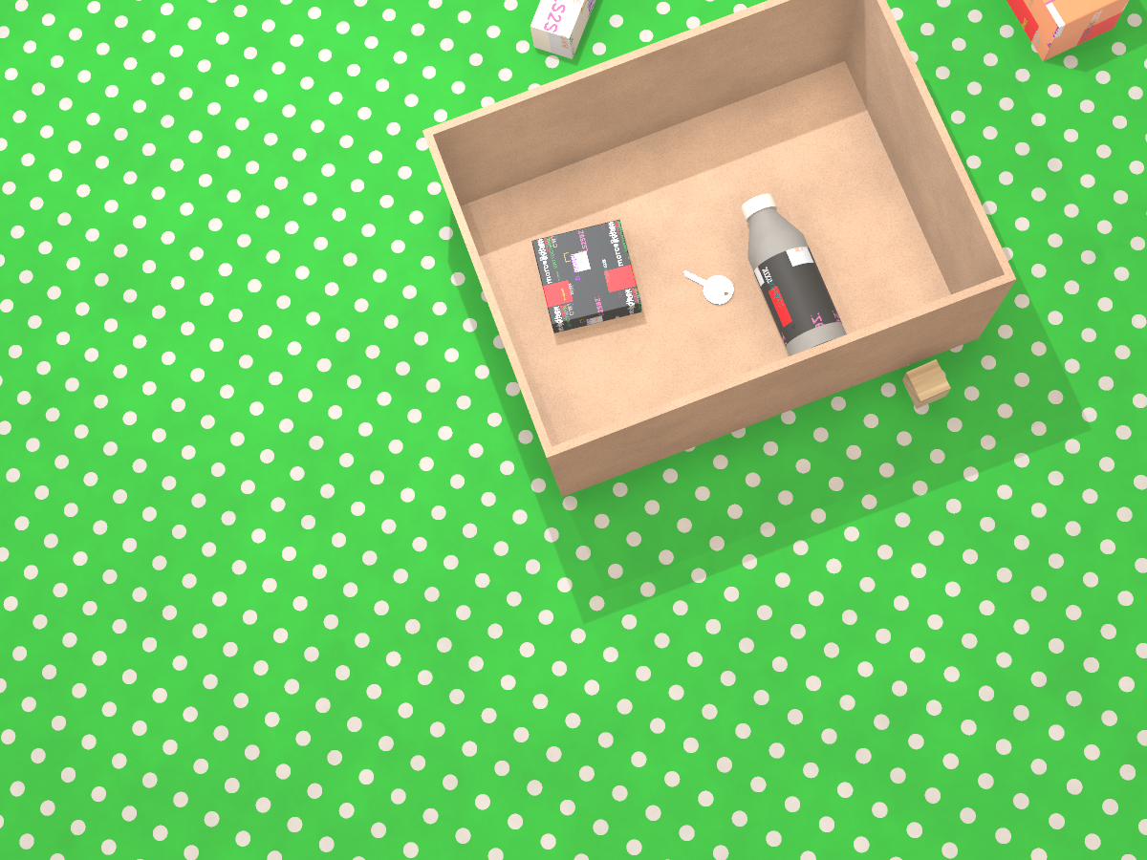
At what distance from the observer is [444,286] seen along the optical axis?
1.493m

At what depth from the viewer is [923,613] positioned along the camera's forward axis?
4.583 ft

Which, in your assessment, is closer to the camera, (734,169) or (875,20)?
(875,20)

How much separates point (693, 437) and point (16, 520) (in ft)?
2.037

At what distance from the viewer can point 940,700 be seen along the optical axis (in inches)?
54.31

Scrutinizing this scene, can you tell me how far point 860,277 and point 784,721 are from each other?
406 millimetres

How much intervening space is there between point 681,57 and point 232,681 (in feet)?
2.201

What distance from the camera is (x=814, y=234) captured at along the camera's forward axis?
1.477 meters

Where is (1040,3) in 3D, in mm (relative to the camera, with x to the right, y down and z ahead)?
(420, -384, 1451)

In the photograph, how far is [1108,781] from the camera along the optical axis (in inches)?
53.37

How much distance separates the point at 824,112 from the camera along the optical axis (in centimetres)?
150.3

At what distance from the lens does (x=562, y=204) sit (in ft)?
4.922

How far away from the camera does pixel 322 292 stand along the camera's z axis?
59.04 inches

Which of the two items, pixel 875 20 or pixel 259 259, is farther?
pixel 259 259

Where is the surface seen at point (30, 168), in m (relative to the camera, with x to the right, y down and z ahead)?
(-0.522, -0.251, 1.548)

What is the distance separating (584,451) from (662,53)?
0.345 meters
